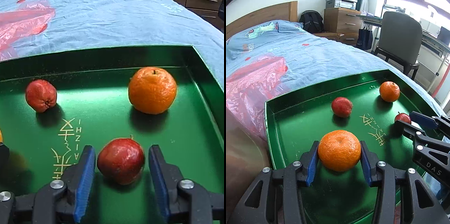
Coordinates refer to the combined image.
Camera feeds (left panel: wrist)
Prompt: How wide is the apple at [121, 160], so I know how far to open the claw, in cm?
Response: 3.2 cm

